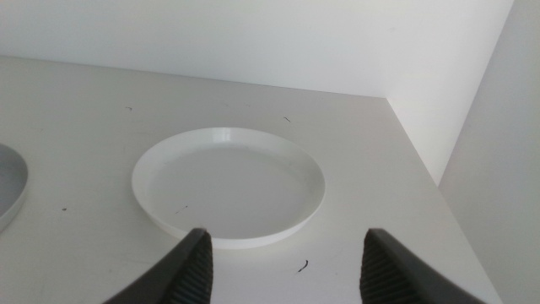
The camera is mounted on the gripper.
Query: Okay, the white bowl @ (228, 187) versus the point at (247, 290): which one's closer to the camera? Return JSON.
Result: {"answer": "point at (247, 290)"}
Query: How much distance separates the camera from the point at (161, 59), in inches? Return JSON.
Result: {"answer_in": 24.4}
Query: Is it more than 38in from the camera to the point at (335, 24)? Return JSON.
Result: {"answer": false}
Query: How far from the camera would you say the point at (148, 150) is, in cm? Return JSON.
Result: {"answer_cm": 39.7}
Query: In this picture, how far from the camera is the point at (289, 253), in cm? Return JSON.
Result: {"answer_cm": 32.0}
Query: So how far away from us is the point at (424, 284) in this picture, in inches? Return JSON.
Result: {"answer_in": 3.3}
